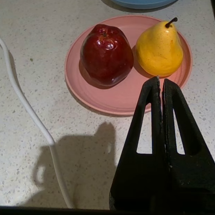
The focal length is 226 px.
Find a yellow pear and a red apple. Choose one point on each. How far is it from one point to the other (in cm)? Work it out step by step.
Yellow pear: at (160, 49), depth ≈ 29.5 cm
Red apple: at (106, 55), depth ≈ 28.1 cm
Gap across the image ≈ 7.0 cm
Depth gap = 29.5 − 28.1 = 1.4 cm
Total distance = √(gap across the image² + depth gap²) = √(7.0² + 1.4²) = 7.1 cm
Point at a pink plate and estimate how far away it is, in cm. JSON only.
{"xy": [121, 96], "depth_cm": 32.8}
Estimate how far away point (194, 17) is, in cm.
42.7
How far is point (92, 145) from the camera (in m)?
0.298
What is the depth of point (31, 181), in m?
0.278
